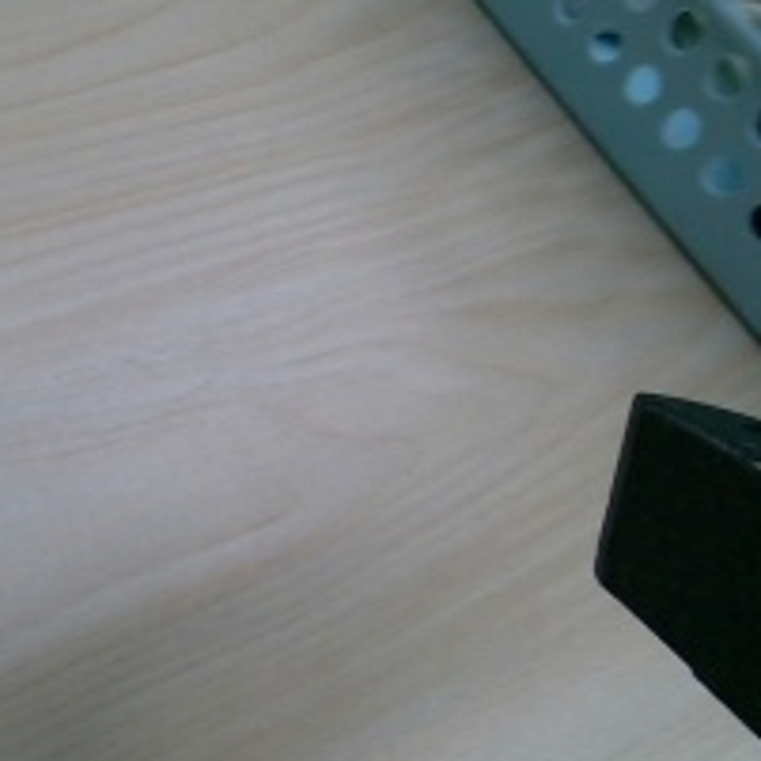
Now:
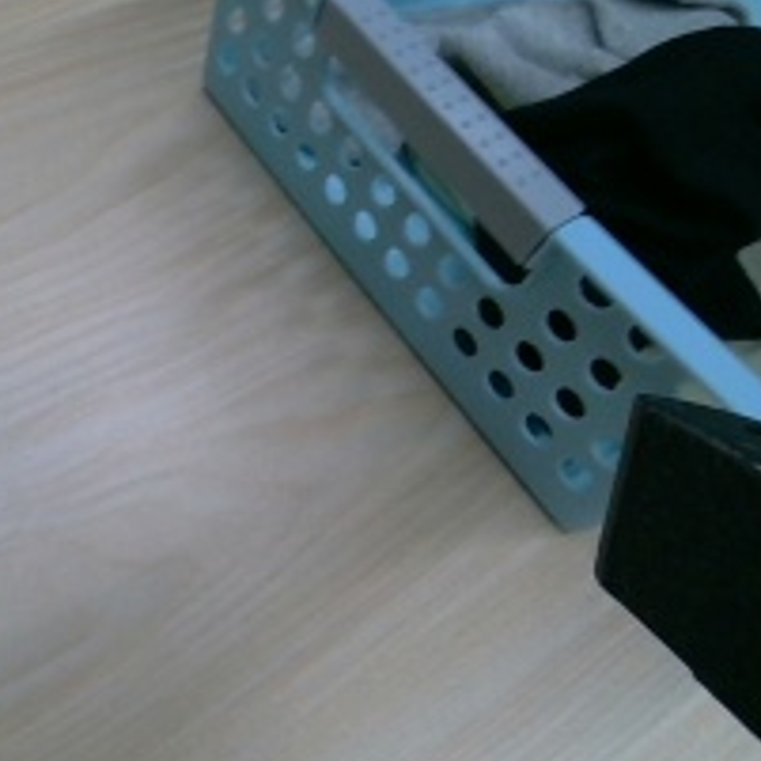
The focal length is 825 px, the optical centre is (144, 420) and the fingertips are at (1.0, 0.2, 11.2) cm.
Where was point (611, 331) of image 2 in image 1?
out of view
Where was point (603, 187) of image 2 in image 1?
out of view
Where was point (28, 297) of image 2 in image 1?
[230, 138]
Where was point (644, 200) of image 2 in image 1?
out of view
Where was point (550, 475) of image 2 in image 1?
out of view
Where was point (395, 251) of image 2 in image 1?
[684, 113]
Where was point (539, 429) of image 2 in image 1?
out of view
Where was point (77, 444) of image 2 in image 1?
[281, 299]
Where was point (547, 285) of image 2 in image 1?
out of view
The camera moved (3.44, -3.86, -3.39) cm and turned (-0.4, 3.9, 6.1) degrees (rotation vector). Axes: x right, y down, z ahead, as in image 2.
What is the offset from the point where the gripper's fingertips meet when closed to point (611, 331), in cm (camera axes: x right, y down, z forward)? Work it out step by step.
Same point in image 1: out of view, so can't triangulate
Depth ≈ 17.9 cm
Right of the camera = (x - centre x) · depth / focal length = (611 - 144) · 17.9 / 825 = 10.1 cm
Down from the camera = (y - centre y) · depth / focal length = (331 - 420) · 17.9 / 825 = -1.9 cm
Offset = (right, down, depth) - fingertips = (10.1, -1.9, 17.9) - (1.0, 0.2, 11.2) = (9.1, -2.1, 6.7) cm
Between the fingers? no
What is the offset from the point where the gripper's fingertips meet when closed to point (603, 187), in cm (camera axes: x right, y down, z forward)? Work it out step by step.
Same point in image 1: out of view, so can't triangulate
Depth ≈ 21.8 cm
Right of the camera ≈ 12.3 cm
Down from the camera ≈ -6.2 cm
Offset = (right, down, depth) - fingertips = (12.3, -6.2, 21.8) - (1.0, 0.2, 11.2) = (11.3, -6.4, 10.6) cm
Between the fingers? no
